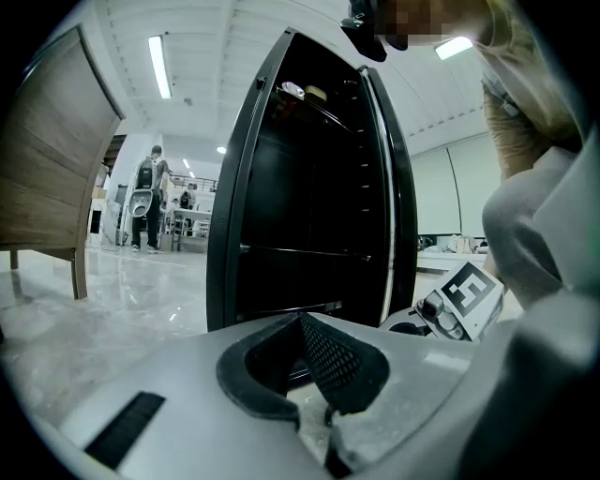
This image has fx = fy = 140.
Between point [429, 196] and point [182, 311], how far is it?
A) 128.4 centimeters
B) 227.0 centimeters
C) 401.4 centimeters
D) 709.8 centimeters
C

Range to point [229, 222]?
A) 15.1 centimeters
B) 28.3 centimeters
A

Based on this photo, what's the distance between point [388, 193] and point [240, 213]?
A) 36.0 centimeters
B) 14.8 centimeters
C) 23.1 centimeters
A

